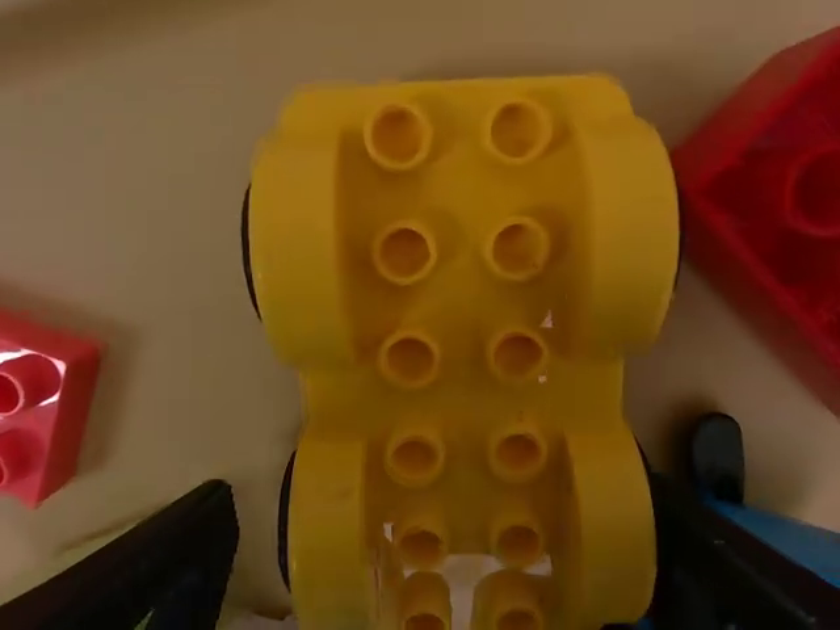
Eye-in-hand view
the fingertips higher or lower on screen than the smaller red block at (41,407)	lower
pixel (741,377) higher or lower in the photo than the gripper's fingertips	higher
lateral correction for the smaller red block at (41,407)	left
